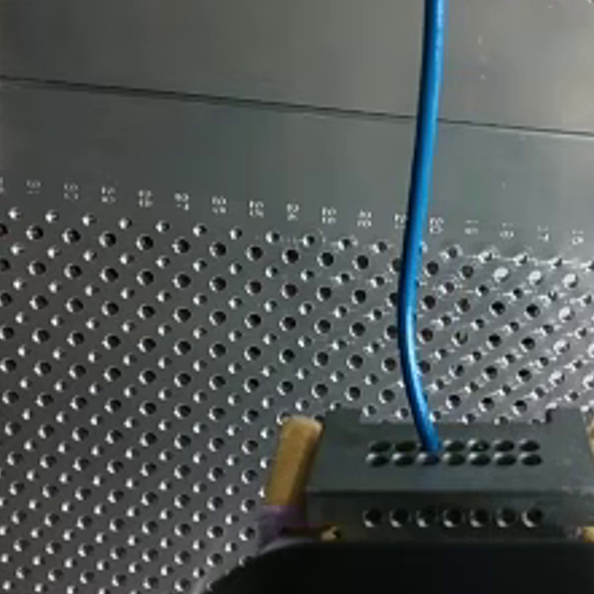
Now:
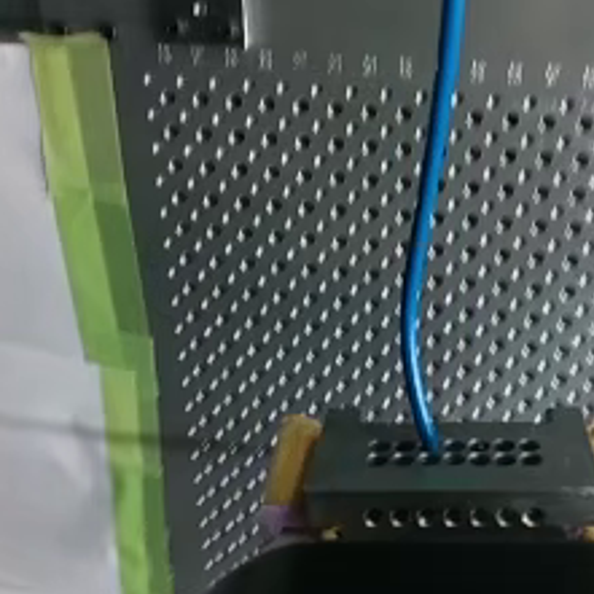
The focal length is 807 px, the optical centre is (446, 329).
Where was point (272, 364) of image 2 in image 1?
[8, 498]
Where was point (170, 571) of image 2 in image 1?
out of view
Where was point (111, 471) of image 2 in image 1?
out of view
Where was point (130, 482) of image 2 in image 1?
out of view
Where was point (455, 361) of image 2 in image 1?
[208, 490]
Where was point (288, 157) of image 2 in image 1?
[23, 282]
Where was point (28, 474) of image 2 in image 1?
out of view
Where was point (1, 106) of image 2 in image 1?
out of view
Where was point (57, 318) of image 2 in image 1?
out of view
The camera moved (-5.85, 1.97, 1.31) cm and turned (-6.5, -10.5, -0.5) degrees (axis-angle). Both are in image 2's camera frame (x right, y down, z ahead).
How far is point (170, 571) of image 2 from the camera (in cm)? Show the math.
Match in image 1: out of view, so can't triangulate
Estimated depth ≈ 63.0 cm
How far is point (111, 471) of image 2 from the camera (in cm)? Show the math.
Match in image 1: out of view, so can't triangulate
Estimated depth ≈ 59.7 cm
